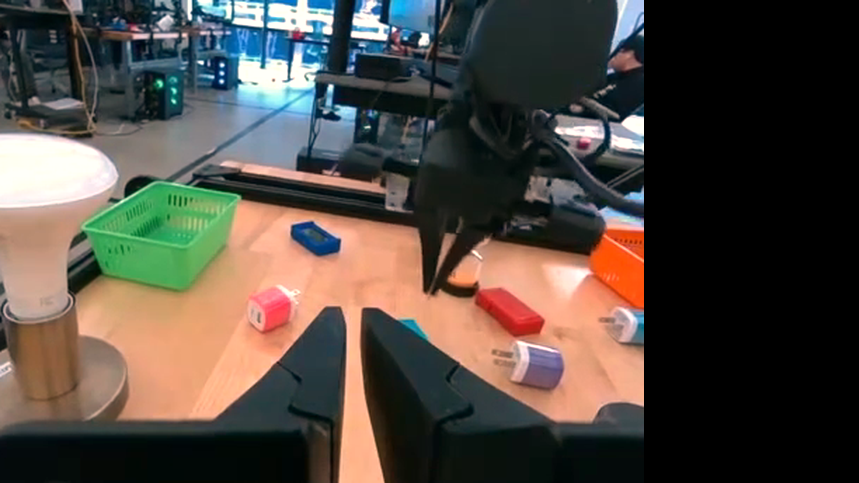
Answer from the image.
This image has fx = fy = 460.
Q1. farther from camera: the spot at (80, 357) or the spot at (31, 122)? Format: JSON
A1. {"estimate": "spot at (31, 122)"}

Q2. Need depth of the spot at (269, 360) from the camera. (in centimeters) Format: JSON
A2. {"estimate_cm": 36.9}

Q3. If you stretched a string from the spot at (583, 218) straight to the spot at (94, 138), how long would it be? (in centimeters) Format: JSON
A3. {"estimate_cm": 370.6}

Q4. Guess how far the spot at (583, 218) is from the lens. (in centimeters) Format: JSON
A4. {"estimate_cm": 29.5}

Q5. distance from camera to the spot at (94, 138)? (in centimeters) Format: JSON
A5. {"estimate_cm": 338.6}

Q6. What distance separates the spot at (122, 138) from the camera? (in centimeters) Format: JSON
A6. {"estimate_cm": 346.7}

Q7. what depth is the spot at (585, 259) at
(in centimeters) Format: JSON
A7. {"estimate_cm": 62.1}

